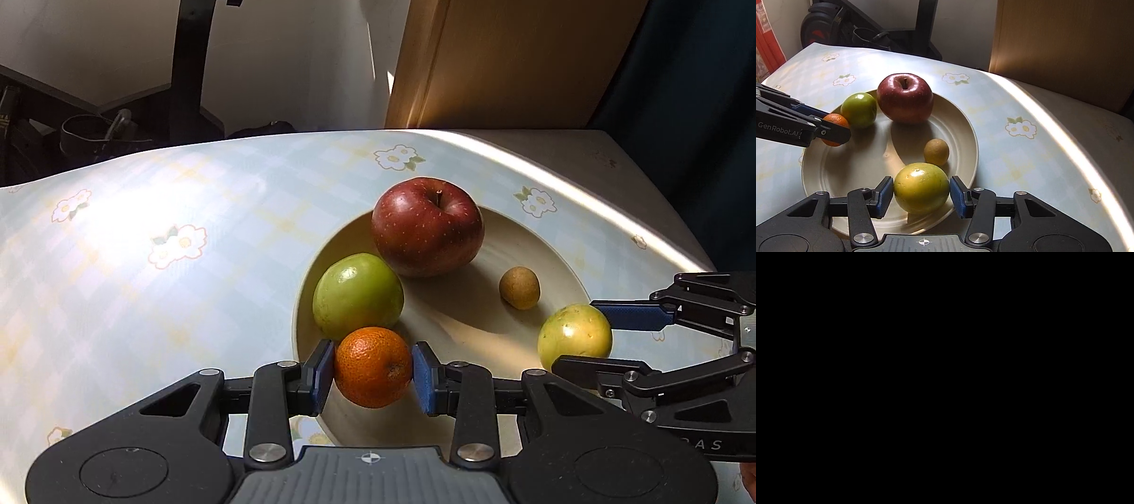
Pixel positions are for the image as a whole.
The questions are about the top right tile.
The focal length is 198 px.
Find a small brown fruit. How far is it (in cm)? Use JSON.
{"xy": [937, 152], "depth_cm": 19.3}
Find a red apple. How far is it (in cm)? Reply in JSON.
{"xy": [905, 97], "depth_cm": 20.6}
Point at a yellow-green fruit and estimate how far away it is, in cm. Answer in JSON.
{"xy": [921, 188], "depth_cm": 12.3}
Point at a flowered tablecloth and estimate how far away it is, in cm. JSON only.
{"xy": [996, 99], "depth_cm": 27.7}
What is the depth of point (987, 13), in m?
0.75
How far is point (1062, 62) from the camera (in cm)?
26.3
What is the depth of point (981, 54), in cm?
93.1
